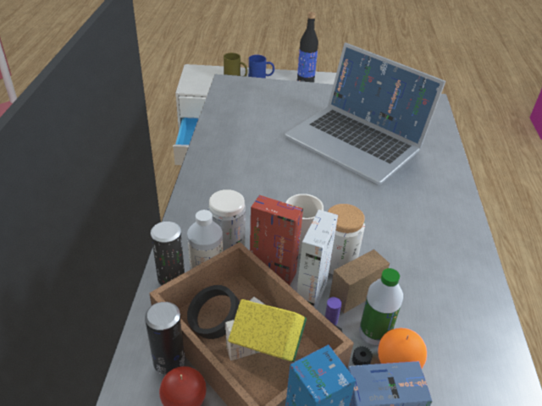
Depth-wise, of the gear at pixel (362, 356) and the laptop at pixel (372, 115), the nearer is the gear.
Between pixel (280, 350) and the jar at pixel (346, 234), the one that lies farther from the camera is the jar at pixel (346, 234).
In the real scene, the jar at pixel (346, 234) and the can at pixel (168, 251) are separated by 13.0 inches, point to point.
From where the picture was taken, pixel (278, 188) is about 50.8 inches away.
